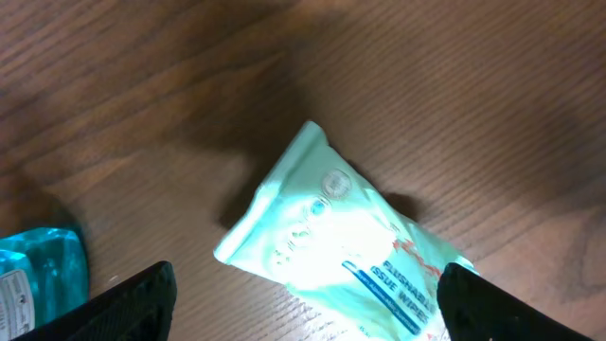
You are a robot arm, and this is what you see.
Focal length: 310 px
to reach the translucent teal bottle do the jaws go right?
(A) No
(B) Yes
(A)
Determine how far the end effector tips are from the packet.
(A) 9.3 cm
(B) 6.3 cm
(B)
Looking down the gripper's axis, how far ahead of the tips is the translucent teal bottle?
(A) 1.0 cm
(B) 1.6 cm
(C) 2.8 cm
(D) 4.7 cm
(D)
